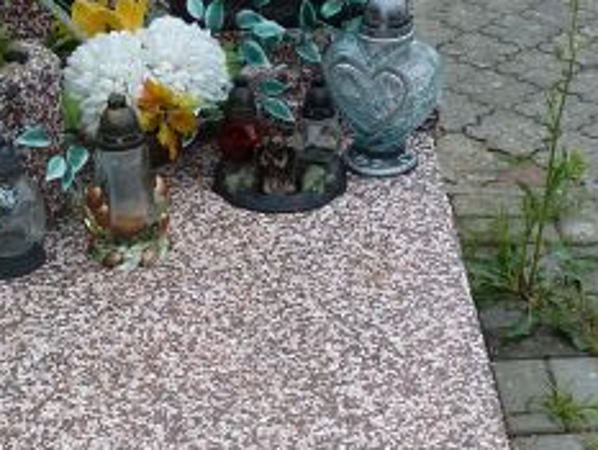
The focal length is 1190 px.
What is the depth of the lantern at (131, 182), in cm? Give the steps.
Edge pixels: (119, 95), (129, 267)
True span ≈ 26.4 cm
Span in pixels = sqrt((129 - 119)^2 + (267 - 95)^2) = 172 px
Depth = focal length * true span / span in pixels = 1190 * 26.4 / 172 = 182.7 cm
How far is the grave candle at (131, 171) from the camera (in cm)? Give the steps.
Edge pixels: (119, 95), (128, 268)
True span ≈ 26.7 cm
Span in pixels = sqrt((128 - 119)^2 + (268 - 95)^2) = 173 px
Depth = focal length * true span / span in pixels = 1190 * 26.7 / 173 = 183.7 cm
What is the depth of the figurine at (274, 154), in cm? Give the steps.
Edge pixels: (251, 81), (251, 212)
True span ≈ 22.6 cm
Span in pixels = 212 - 81 = 131 px
Depth = focal length * true span / span in pixels = 1190 * 22.6 / 131 = 205.3 cm
